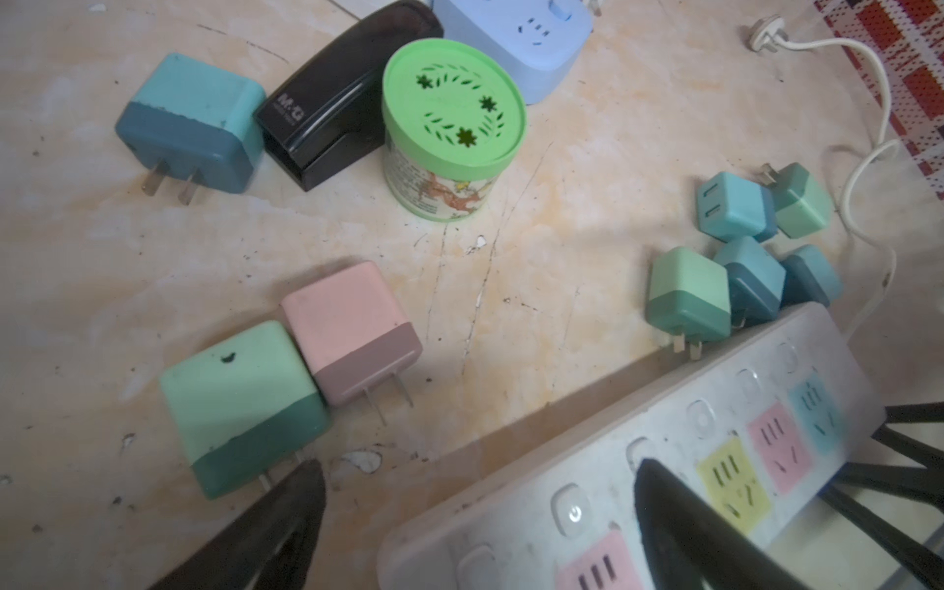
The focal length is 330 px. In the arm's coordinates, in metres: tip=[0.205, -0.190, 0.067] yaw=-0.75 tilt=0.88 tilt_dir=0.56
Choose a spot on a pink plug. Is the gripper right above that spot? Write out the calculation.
Pink plug: pixel (352, 332)
Going straight down, the gripper lands at: (435, 464)
Offset right in the picture: about -0.040 m
Offset up in the picture: about 0.047 m
Picture right, in the arm's axes = (cos(yaw), sin(yaw)) = (cos(-0.75), sin(-0.75)) = (0.732, -0.682)
Picture up, in the arm's axes = (-sin(yaw), cos(yaw)) = (0.682, 0.732)
Move = offset right * picture right + offset up * picture up = -0.040 * (0.732, -0.682) + 0.047 * (0.682, 0.732) = (0.003, 0.062) m
New position = tip + move = (0.205, -0.190) + (0.003, 0.062) = (0.208, -0.128) m
Distance to move = sqrt(0.003^2 + 0.062^2) = 0.062 m
Lined up (within 0.02 m)? 0.062 >= 0.02, so no
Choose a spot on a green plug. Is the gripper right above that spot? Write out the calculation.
Green plug: pixel (240, 402)
Going straight down, the gripper lands at: (435, 464)
Offset right in the picture: about -0.073 m
Offset up in the picture: about 0.023 m
Picture right, in the arm's axes = (cos(yaw), sin(yaw)) = (cos(-0.75), sin(-0.75)) = (0.732, -0.682)
Picture up, in the arm's axes = (-sin(yaw), cos(yaw)) = (0.682, 0.732)
Move = offset right * picture right + offset up * picture up = -0.073 * (0.732, -0.682) + 0.023 * (0.682, 0.732) = (-0.038, 0.067) m
New position = tip + move = (0.205, -0.190) + (-0.038, 0.067) = (0.167, -0.123) m
Distance to move = sqrt((-0.038)^2 + 0.067^2) = 0.077 m
Lined up (within 0.02 m)? 0.077 >= 0.02, so no
